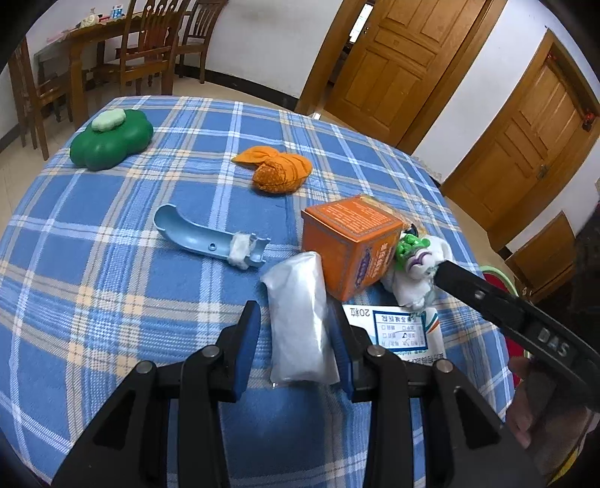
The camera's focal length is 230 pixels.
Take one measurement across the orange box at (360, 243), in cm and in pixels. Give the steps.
Actual size ≈ 5.7 cm
Opposite edges: (334, 201), (381, 277)
Size in pixels = √((381 - 334)² + (277 - 201)²) = 89 px
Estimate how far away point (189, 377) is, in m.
0.060
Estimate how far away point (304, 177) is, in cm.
19.7
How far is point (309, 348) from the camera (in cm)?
10.1
